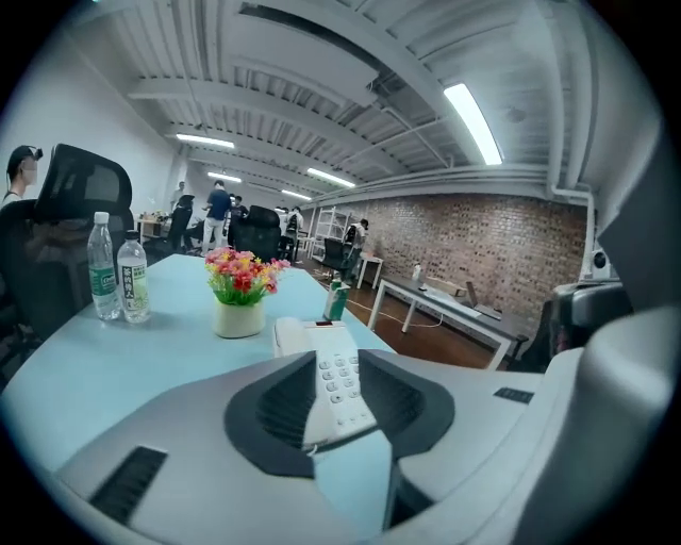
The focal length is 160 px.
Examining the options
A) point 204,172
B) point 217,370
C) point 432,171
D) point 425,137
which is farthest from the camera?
point 204,172

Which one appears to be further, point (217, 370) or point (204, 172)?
point (204, 172)

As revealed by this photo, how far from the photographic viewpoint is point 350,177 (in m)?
4.222

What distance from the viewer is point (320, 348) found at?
10.47 inches

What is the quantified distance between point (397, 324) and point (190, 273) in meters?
2.421

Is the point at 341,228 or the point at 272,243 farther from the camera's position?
the point at 341,228

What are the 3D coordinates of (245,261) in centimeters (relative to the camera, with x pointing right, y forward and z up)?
(-17.3, 26.9, 1.7)

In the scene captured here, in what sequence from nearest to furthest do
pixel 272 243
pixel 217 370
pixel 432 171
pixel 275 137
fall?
pixel 217 370, pixel 272 243, pixel 432 171, pixel 275 137

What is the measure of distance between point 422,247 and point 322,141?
300.9cm

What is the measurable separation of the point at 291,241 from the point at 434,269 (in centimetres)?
335.5

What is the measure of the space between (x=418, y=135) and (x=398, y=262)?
8.004 feet

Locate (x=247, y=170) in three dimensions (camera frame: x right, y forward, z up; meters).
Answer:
(-2.721, 3.898, 2.941)

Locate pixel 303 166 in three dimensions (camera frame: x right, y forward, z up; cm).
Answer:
(-92.4, 364.5, 266.9)

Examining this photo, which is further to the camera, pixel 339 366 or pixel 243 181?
pixel 243 181

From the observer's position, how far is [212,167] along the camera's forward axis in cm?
350.8

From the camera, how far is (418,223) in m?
3.050

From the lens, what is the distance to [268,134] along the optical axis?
270.5cm

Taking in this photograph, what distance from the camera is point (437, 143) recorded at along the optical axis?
1.867m

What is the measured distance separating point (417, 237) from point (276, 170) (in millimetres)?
4441

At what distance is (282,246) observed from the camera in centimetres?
393.7

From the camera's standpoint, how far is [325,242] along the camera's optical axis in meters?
3.330

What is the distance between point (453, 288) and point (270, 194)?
5.448 metres

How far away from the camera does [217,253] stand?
275 millimetres
